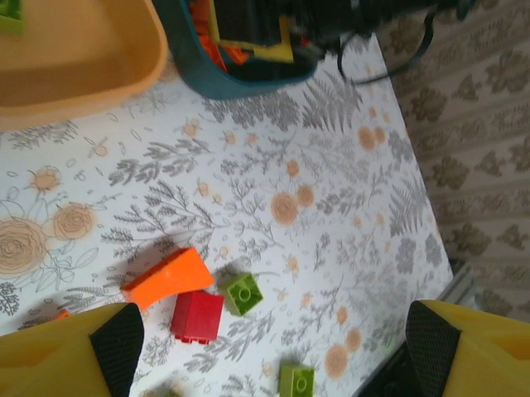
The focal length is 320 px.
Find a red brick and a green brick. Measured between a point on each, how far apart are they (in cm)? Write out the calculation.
Red brick: pixel (198, 315), depth ≈ 27.3 cm
Green brick: pixel (243, 293), depth ≈ 32.0 cm
Difference across the image ≈ 3.5 cm
Depth difference = 32.0 − 27.3 = 4.7 cm
Straight-line distance = √(difference across the image² + depth difference²) = √(3.5² + 4.7²) = 5.9 cm
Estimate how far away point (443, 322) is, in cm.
7.5
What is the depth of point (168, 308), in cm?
29.0
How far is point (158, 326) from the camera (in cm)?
28.2
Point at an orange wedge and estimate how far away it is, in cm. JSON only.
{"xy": [168, 280], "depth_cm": 26.3}
